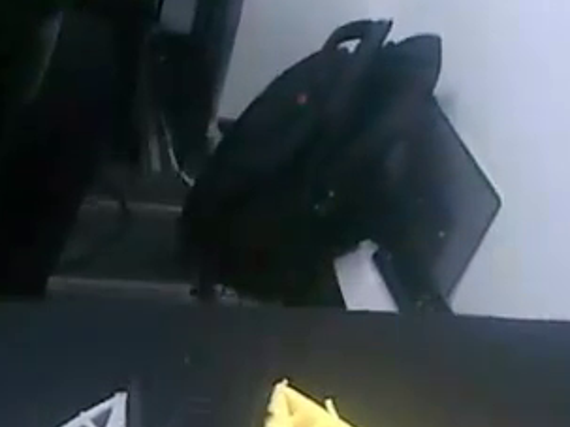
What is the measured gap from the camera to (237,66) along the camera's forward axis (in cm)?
163.9

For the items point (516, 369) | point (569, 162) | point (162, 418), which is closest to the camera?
point (162, 418)

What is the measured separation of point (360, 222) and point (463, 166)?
0.680 feet

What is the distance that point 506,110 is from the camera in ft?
3.739

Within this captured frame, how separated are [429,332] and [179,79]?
3.761 feet

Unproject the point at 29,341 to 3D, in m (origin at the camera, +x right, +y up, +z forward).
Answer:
(-0.128, -0.064, 0.417)

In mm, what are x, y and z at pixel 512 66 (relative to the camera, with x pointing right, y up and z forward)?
(289, 186, 1133)

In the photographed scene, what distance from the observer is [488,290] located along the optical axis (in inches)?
45.68

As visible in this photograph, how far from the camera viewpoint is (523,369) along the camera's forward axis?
0.482 meters

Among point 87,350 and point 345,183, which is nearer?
point 87,350

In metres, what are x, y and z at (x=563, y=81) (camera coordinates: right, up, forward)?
(0.327, 0.154, 1.051)

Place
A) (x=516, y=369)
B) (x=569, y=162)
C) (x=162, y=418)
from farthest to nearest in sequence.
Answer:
(x=569, y=162) > (x=516, y=369) > (x=162, y=418)

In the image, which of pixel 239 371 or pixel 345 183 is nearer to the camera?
pixel 239 371

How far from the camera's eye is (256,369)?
0.436 meters

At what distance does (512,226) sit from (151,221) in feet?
2.289

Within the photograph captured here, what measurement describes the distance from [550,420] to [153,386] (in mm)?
209

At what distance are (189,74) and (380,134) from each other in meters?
0.452

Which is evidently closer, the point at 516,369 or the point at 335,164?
the point at 516,369

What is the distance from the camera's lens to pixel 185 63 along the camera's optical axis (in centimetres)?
154.4

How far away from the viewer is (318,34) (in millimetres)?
1576

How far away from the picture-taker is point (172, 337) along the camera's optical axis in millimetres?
441

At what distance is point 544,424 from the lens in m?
0.452

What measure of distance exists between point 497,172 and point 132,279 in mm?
631
